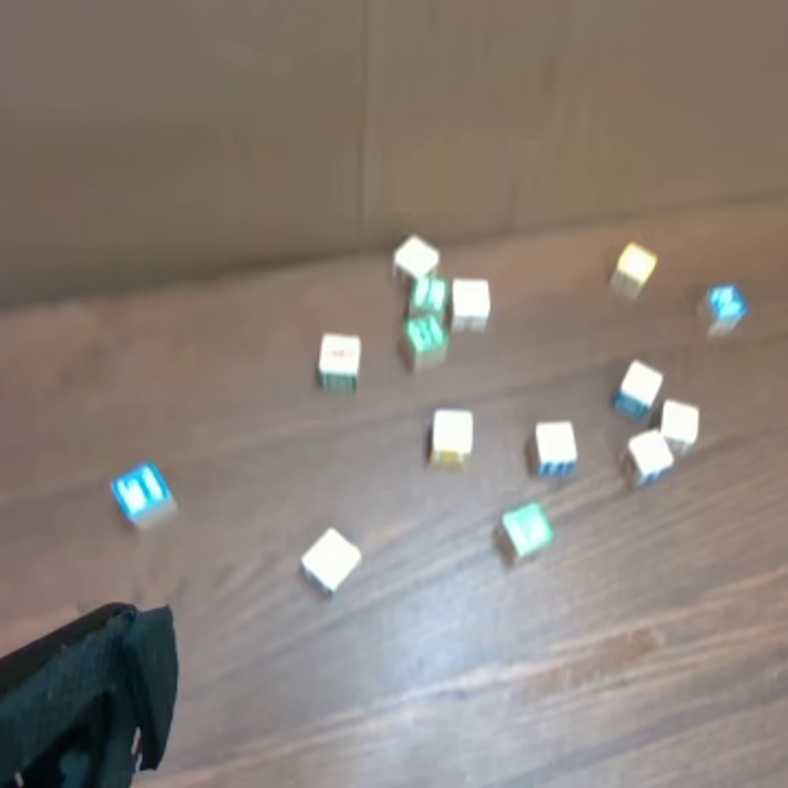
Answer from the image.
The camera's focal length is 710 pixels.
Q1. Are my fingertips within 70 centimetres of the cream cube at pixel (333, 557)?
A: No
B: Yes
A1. B

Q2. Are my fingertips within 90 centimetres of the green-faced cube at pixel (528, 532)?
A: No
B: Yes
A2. B

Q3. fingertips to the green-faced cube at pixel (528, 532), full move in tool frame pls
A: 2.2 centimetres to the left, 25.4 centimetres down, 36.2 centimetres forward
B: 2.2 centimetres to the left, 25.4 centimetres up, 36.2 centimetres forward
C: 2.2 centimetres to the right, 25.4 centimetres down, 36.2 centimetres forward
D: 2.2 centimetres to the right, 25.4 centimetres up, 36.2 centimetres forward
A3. C

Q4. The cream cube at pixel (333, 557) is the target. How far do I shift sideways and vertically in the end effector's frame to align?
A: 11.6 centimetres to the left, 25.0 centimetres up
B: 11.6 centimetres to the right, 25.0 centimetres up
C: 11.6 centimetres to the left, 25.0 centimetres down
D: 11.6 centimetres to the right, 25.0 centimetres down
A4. C

